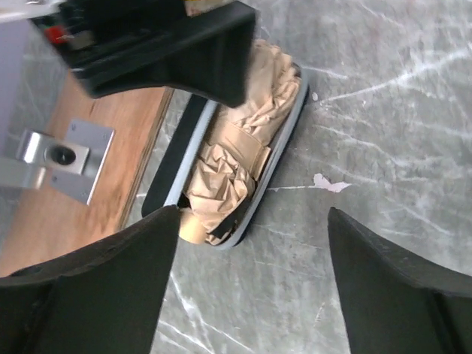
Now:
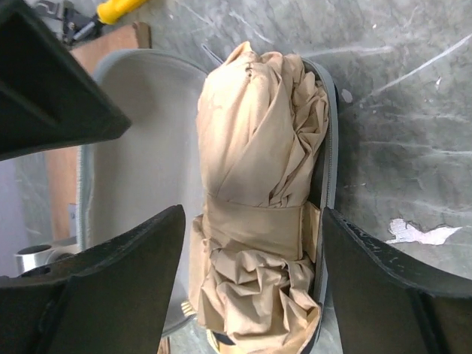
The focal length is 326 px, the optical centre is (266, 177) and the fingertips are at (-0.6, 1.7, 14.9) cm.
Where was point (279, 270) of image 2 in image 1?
[233, 168]
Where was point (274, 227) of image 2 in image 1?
[240, 143]
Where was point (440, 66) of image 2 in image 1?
[367, 94]
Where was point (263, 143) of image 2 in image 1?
[250, 88]
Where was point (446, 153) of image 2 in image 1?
[356, 141]
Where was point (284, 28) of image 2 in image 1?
[292, 47]
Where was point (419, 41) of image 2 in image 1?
[362, 78]
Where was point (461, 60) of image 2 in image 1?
[378, 94]
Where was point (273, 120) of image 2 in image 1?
[261, 78]
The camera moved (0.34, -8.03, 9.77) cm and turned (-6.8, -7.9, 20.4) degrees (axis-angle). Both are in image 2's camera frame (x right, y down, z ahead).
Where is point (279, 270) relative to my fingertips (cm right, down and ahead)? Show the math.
Same point in image 1: (233, 168)
Lens distortion: small
Corrected for the turn = (233, 168) rotated by (6.8, 7.9, -20.4) degrees = (269, 134)
Disparity in y = 134 − 270 = -136 px
Pixels from centre = 134 − 177 = -43 px
Depth = (focal length × move down − pixels from centre × move ahead) ÷ disparity = (326 × (-8.03) − (-43) × 9.77) ÷ (-136) = (-2617.78 − (-420.11)) ÷ (-136) = -2197.67 ÷ (-136) = 16.2 cm
Right of the camera = (x − centre x) × depth ÷ focal length = (279 − 266) × 16.2 ÷ 326 = 0.6 cm
Down from the camera = (y − centre y) × depth ÷ focal length = (270 − 177) × 16.2 ÷ 326 = 4.6 cm
Offset = (right, down, depth) − fingertips = (0.6, 4.6, 16.2) − (-0.6, 1.7, 14.9) = (1.2, 2.9, 1.3) cm
Between the fingers? no
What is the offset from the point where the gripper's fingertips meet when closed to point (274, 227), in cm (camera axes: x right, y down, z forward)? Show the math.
Same point in image 1: (240, 143)
Lens distortion: small
Corrected for the turn = (240, 143) rotated by (6.8, 7.9, -20.4) degrees = (267, 108)
Disparity in y = 108 − 227 = -119 px
Pixels from centre = 108 − 177 = -69 px
Depth = (focal length × move down − pixels from centre × move ahead) ÷ disparity = (326 × (-8.03) − (-69) × 9.77) ÷ (-119) = (-2617.78 − (-674.13)) ÷ (-119) = -1943.65 ÷ (-119) = 16.3 cm
Right of the camera = (x − centre x) × depth ÷ focal length = (274 − 266) × 16.3 ÷ 326 = 0.4 cm
Down from the camera = (y − centre y) × depth ÷ focal length = (227 − 177) × 16.3 ÷ 326 = 2.5 cm
Offset = (right, down, depth) − fingertips = (0.4, 2.5, 16.3) − (-0.6, 1.7, 14.9) = (1.0, 0.8, 1.4) cm
Between the fingers? maybe
